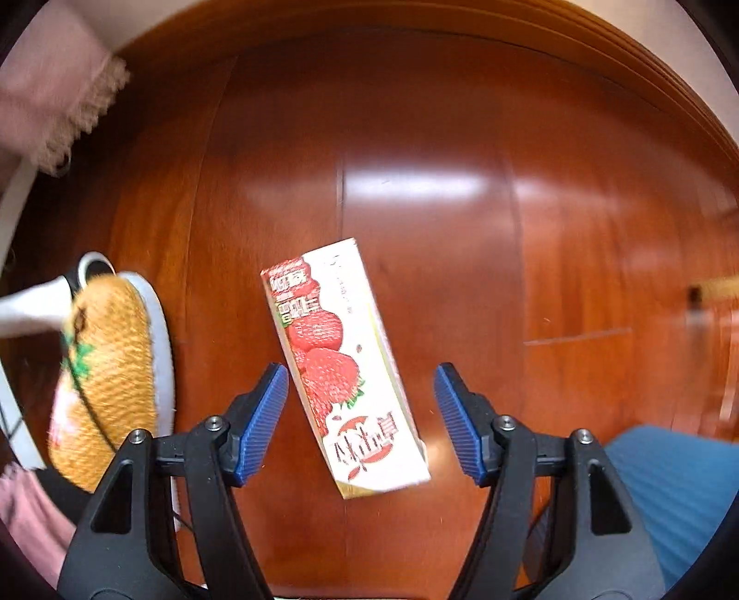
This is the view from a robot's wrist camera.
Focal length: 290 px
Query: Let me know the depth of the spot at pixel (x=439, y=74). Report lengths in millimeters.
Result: About 233 mm
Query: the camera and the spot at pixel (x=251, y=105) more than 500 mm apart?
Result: No
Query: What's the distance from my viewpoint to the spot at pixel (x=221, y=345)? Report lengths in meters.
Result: About 0.226 m
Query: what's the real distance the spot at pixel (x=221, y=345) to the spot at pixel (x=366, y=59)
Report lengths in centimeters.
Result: About 33.5 cm
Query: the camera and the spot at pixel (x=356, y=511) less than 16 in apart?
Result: Yes
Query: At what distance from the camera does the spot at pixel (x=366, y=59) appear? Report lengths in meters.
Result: About 0.241 m
